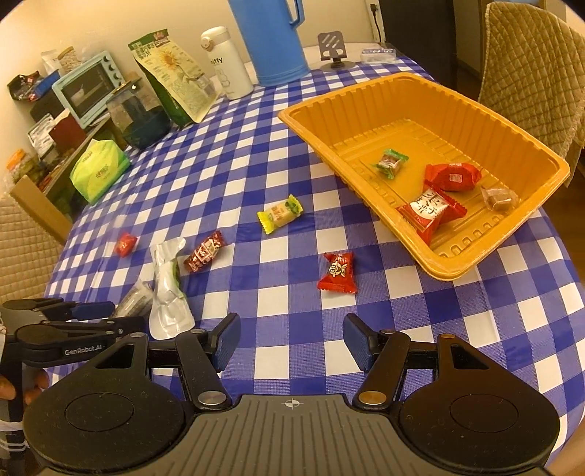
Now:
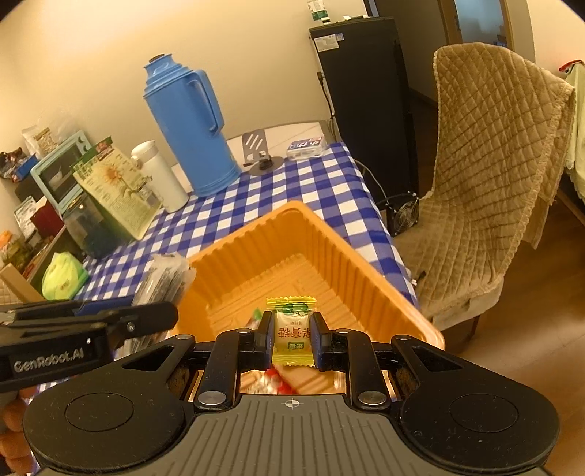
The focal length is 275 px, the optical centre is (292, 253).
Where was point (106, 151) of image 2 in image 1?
[163, 41]
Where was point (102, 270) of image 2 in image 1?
[150, 154]
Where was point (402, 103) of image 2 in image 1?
[449, 44]
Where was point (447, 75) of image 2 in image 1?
[498, 25]
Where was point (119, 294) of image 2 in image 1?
[180, 166]
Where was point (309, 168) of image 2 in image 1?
[386, 70]
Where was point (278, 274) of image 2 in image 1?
[391, 131]
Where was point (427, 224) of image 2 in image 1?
hidden
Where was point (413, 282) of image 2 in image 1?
hidden
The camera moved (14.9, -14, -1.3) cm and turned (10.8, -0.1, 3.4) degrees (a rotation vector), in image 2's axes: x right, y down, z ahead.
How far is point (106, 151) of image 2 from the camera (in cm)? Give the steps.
Match in image 1: (163, 41)
Lens distortion: too large to triangulate
Depth by eye ≈ 58.2 cm
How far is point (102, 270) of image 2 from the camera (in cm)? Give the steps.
Match in image 1: (150, 154)
Lens distortion: too large to triangulate
Depth by eye ≈ 56.3 cm
